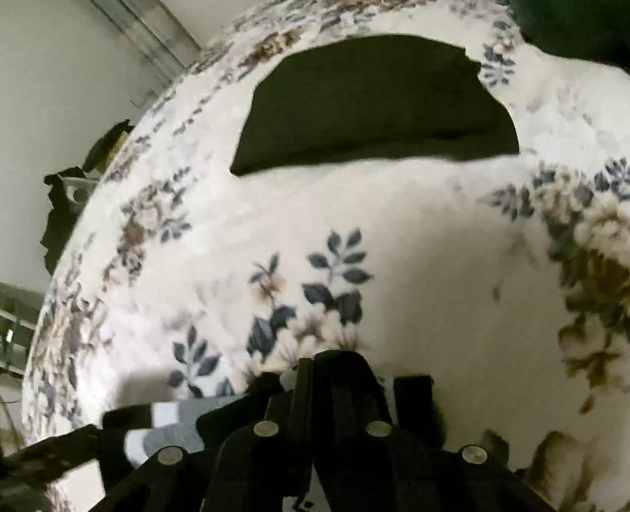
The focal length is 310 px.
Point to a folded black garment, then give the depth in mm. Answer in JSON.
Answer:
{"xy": [373, 101], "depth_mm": 278}

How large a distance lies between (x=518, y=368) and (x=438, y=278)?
0.270 ft

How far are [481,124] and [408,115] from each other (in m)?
0.068

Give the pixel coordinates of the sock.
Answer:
(186, 425)

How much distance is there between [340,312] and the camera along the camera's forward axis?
0.219 metres

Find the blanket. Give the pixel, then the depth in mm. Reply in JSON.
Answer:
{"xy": [449, 247], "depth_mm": 208}

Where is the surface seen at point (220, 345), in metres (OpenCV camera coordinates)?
(-0.081, 0.075, 0.249)

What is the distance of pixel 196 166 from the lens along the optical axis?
0.401 metres

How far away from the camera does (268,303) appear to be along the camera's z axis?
248 mm

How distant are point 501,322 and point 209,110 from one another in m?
0.547

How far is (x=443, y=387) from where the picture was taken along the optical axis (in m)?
0.168

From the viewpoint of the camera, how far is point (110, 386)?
293mm

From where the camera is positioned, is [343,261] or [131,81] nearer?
[343,261]

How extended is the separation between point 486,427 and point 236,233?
267mm

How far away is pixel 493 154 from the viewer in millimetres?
224

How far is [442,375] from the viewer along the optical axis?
0.562 ft

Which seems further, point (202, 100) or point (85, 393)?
point (202, 100)

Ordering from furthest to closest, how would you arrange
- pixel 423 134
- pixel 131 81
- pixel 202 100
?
pixel 131 81
pixel 202 100
pixel 423 134

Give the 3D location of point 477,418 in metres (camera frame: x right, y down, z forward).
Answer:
(0.097, 0.096, 0.149)

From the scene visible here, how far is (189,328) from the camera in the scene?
273mm
